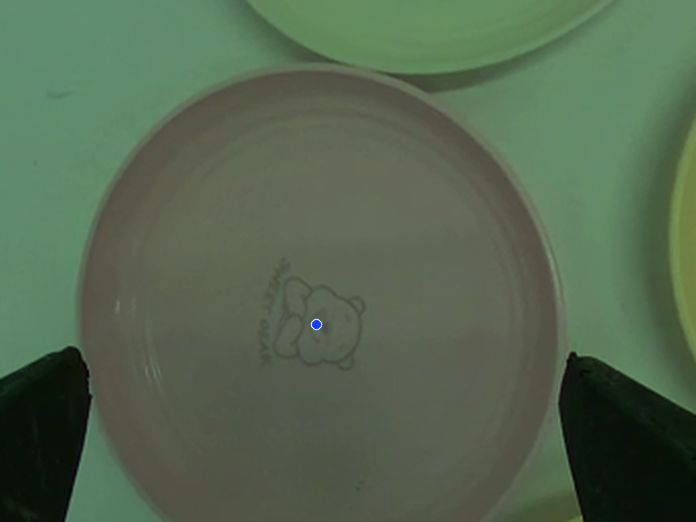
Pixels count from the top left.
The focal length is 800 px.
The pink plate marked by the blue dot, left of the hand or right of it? left
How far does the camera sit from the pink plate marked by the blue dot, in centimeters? 31.9 centimeters
